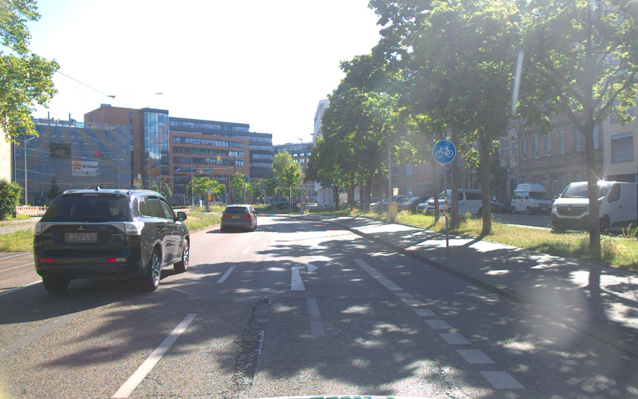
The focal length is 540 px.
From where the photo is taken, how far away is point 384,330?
6602 millimetres

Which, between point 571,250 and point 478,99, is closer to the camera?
point 571,250

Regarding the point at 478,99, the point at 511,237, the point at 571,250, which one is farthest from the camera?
the point at 478,99

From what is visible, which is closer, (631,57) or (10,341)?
(10,341)

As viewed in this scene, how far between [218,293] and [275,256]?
21.6 ft

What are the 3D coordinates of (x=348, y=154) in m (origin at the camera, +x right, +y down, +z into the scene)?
(1.91, -3.15, 42.48)

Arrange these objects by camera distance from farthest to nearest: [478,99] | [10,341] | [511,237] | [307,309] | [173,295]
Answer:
[478,99] → [511,237] → [173,295] → [307,309] → [10,341]

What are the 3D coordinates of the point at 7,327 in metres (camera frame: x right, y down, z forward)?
(-4.05, 1.60, 6.88)

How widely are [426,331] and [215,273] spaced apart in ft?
21.3

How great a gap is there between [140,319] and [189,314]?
25.4 inches

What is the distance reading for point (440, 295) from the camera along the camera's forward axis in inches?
354

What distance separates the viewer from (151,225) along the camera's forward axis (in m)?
8.92

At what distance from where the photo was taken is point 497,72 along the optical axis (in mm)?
15403

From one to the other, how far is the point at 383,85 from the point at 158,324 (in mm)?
15278

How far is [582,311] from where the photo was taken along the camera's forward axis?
298 inches

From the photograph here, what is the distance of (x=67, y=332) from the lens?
653 cm

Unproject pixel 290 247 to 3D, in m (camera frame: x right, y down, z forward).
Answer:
(-1.23, 1.77, 19.38)

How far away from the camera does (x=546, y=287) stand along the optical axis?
9.28 metres

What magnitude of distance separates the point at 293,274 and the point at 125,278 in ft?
15.2

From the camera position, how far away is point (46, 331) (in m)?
6.86

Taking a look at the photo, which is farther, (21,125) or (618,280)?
(21,125)

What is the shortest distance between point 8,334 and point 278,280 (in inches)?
208

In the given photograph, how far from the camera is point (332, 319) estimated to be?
713 cm
